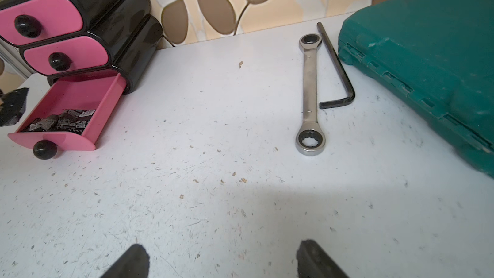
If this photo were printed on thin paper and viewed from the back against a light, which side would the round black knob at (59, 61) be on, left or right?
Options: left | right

right

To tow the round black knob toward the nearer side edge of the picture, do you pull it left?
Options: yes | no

yes

